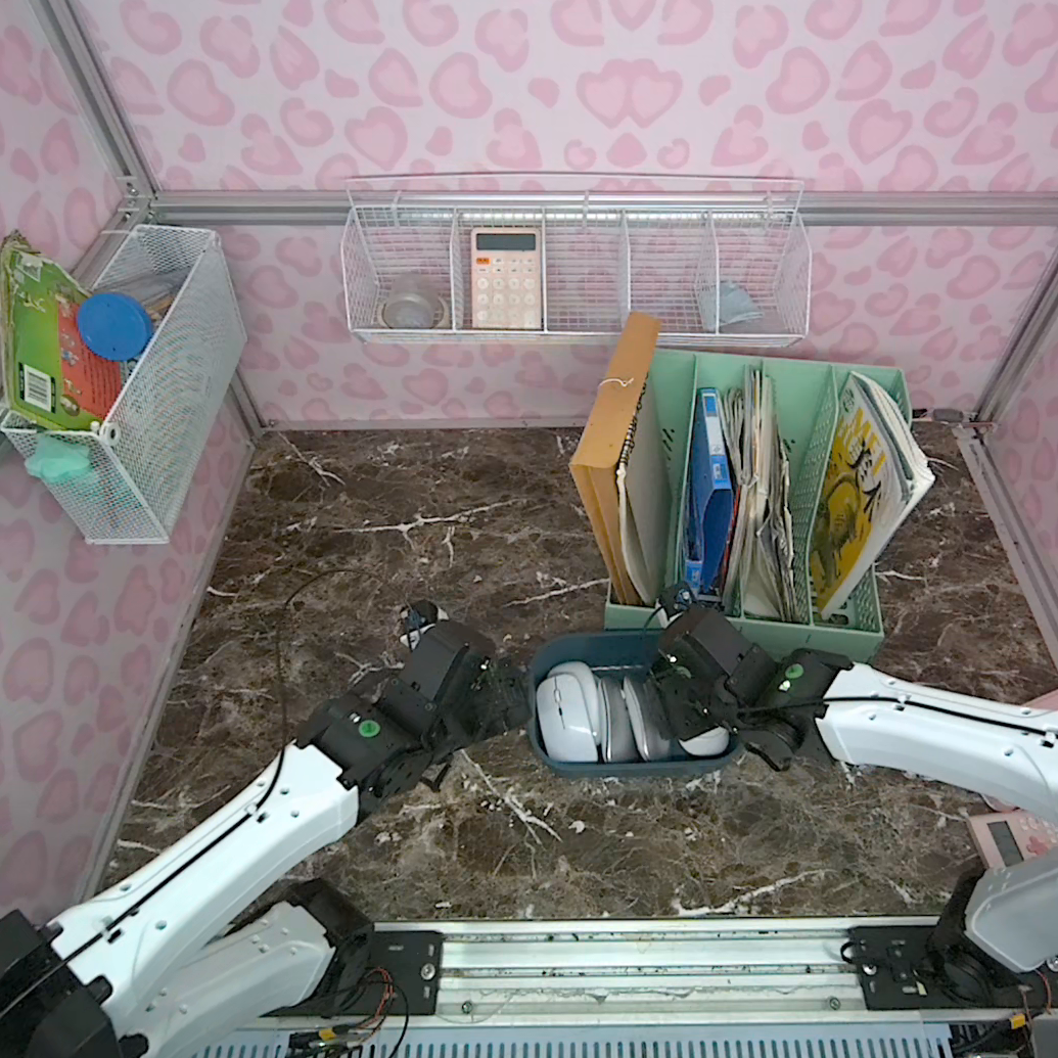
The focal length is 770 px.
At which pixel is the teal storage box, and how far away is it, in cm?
(600, 647), 95.1 cm
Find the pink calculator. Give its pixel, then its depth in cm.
(505, 276), 95.9 cm
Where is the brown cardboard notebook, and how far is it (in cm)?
(595, 465), 73.4 cm
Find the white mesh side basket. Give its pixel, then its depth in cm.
(124, 476), 73.7 cm
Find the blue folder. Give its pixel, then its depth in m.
(708, 559), 0.974 m
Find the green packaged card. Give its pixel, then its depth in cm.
(51, 376), 70.7 cm
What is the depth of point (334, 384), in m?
1.216
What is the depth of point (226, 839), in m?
0.484
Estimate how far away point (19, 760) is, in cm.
76.9
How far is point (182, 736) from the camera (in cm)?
91.2
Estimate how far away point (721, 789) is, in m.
0.864
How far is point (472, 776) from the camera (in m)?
0.876
